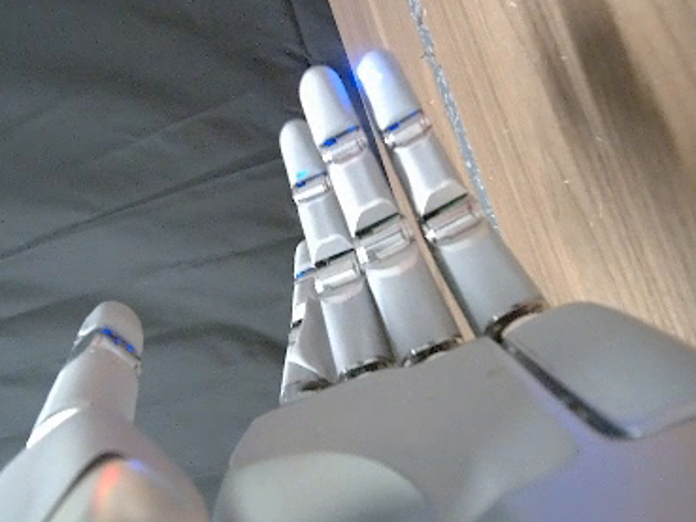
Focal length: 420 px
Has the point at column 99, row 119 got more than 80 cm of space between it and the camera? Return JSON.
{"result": false}
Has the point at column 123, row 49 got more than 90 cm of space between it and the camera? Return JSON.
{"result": false}
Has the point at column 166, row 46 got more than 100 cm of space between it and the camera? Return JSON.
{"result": false}
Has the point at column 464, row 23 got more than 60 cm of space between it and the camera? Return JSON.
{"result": false}
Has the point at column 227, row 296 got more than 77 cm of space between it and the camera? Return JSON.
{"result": false}
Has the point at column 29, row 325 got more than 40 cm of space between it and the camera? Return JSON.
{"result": true}
